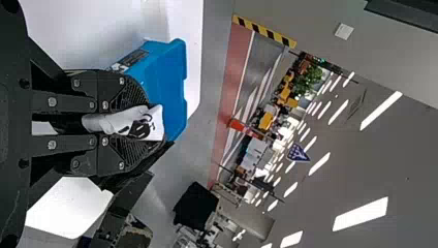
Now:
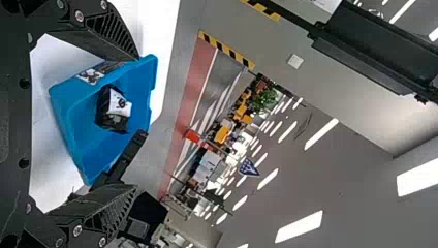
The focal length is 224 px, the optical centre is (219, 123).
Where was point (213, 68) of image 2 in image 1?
[251, 53]
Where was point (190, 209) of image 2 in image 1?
[240, 196]
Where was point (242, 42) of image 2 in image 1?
[279, 20]
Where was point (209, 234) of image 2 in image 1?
[261, 220]
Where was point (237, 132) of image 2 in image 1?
[282, 117]
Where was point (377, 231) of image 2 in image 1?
out of view
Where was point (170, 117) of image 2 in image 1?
[212, 108]
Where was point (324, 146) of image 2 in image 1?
[385, 124]
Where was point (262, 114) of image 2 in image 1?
[308, 95]
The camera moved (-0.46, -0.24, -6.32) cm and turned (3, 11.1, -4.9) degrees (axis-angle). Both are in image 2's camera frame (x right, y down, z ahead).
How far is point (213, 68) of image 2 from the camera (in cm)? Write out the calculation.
In image 1: (251, 53)
Lens distortion: small
With the camera's turn undone = (251, 53) rotated by (-3, -11.1, 4.9) degrees = (212, 67)
Disparity in x = 212 - 213 = -1 px, too small to triangulate
Depth by eye ~ 420.6 cm
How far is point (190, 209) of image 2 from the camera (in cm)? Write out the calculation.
In image 1: (240, 196)
Lens distortion: small
With the camera's turn undone = (240, 196) rotated by (-3, -11.1, 4.9) degrees = (190, 209)
Disparity in x = 190 - 190 = 0 px, too small to triangulate
Depth by eye ~ 752.4 cm
